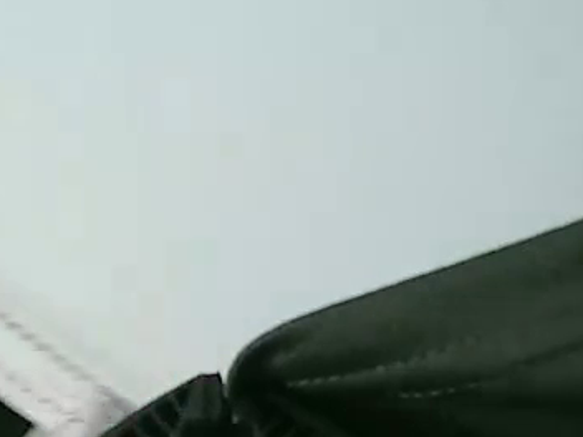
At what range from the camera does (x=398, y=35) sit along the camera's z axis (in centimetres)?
40.2

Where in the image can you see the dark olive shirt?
(567, 399)

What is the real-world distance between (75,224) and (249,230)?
4.44 inches

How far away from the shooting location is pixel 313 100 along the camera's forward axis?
42.2 centimetres

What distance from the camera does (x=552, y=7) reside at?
0.388 m

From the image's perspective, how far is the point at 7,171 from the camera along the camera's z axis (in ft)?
1.519

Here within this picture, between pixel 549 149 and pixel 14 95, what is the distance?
30.7 cm

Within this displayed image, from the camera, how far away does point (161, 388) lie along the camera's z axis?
1.725 feet

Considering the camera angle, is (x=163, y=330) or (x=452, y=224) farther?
(x=163, y=330)

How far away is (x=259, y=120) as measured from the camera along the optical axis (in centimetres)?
43.1

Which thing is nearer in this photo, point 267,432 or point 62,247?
point 267,432

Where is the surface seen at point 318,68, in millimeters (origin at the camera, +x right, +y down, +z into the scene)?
(15, -81, 414)

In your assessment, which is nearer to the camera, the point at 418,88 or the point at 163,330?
the point at 418,88

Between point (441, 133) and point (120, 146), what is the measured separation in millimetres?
187

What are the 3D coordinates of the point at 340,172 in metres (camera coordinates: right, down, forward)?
(0.028, -0.026, 0.439)

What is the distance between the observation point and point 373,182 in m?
0.440

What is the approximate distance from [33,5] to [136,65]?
0.064m

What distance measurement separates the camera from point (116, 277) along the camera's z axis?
48.8 centimetres
